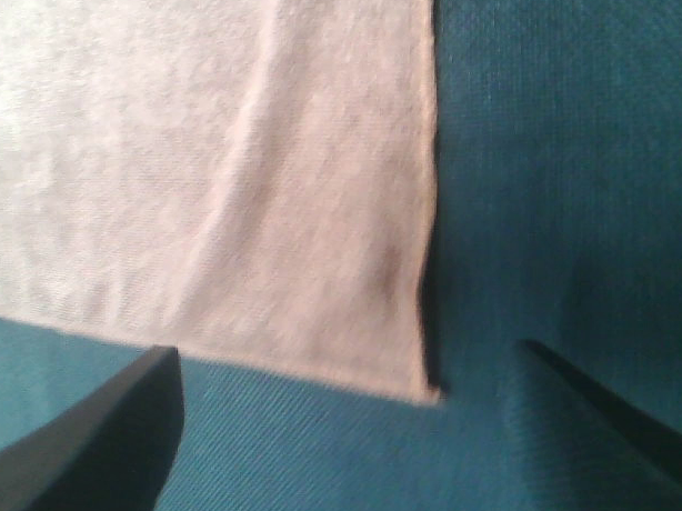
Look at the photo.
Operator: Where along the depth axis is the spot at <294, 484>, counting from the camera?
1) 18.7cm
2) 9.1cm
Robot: 1) 18.7cm
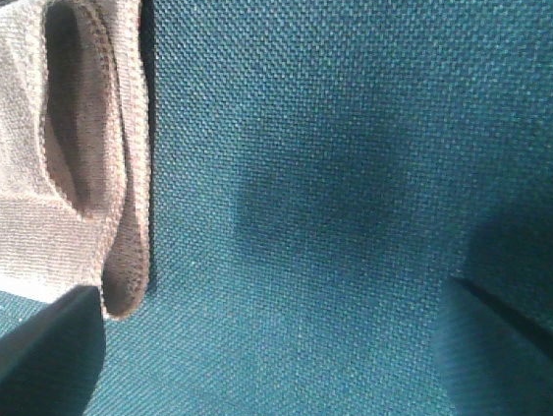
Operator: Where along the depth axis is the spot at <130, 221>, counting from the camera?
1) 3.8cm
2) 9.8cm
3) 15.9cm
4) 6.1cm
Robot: 3) 15.9cm
